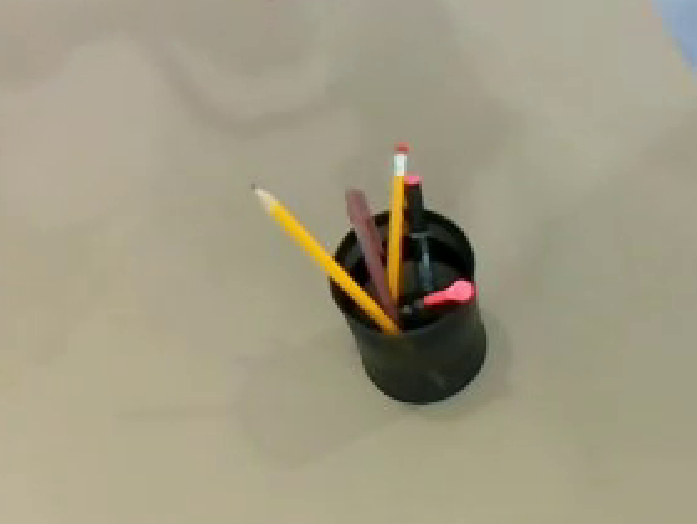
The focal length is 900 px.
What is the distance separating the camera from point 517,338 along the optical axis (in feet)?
1.88

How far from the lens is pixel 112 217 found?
0.69 meters

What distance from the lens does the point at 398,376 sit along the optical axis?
1.752 ft

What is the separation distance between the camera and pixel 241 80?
2.442ft

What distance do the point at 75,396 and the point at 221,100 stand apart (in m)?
0.27

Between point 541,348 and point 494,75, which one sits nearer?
point 541,348

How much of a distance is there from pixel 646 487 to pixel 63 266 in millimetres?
456

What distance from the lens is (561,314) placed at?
1.884 ft

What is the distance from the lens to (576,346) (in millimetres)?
561

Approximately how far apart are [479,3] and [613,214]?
242 mm

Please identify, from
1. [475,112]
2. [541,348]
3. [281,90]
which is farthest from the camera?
[281,90]

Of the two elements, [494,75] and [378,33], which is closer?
[494,75]

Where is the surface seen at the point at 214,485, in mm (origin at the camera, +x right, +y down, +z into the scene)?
(-88, 142, 563)

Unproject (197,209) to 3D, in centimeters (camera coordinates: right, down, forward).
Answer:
(-11.6, -4.0, 68.2)

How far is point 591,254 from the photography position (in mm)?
593

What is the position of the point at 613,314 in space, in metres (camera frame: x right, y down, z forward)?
(0.171, 0.033, 0.566)

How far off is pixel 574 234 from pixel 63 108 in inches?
18.14

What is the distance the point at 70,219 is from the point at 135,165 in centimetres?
6.8

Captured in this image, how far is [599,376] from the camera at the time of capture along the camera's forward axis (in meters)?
0.55

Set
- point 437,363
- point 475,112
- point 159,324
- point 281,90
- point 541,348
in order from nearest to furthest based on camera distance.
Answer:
point 437,363 → point 541,348 → point 159,324 → point 475,112 → point 281,90

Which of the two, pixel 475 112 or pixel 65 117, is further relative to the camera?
pixel 65 117

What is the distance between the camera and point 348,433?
563 mm

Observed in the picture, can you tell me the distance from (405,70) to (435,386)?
0.29 m
